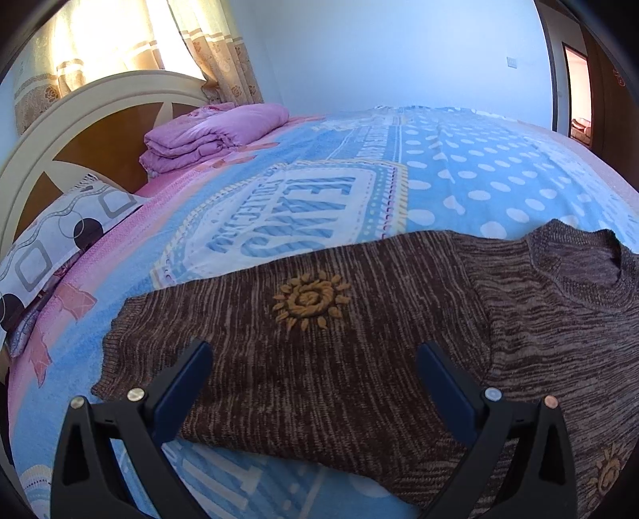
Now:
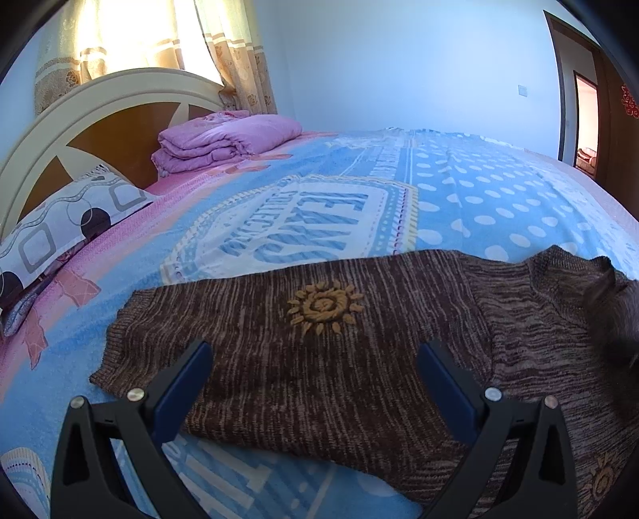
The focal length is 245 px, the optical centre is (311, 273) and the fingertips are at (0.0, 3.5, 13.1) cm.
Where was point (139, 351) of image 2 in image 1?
[134, 360]
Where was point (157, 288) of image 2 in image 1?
[148, 293]
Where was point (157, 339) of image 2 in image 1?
[149, 346]
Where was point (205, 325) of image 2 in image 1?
[193, 328]
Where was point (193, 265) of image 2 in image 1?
[181, 267]
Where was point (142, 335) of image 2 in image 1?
[135, 343]
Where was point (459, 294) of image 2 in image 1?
[454, 277]
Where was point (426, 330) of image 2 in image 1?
[418, 319]
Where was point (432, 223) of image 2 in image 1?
[423, 202]
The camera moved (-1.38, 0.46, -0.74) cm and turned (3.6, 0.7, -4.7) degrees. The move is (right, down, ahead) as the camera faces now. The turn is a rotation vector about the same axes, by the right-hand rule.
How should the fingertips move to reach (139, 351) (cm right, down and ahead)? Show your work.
In image 1: (134, 360)
Lens distortion: too large to triangulate
Depth ~ 14.7 cm
Right of the camera ~ -13.2 cm
Down from the camera ~ 6.0 cm
From the fingertips = (right, down, depth) - fingertips = (-13.2, 6.0, 14.7) - (0.0, 3.5, 13.1) = (-13.2, 2.5, 1.6) cm
Between the fingers? no
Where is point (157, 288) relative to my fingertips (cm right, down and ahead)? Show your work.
In image 1: (148, 293)
Lens distortion: too large to triangulate
Depth ~ 21.6 cm
Right of the camera ~ -15.9 cm
Down from the camera ~ 1.5 cm
From the fingertips = (right, down, depth) - fingertips = (-15.9, 1.5, 21.6) - (0.0, 3.5, 13.1) = (-15.9, -2.0, 8.5) cm
Between the fingers? no
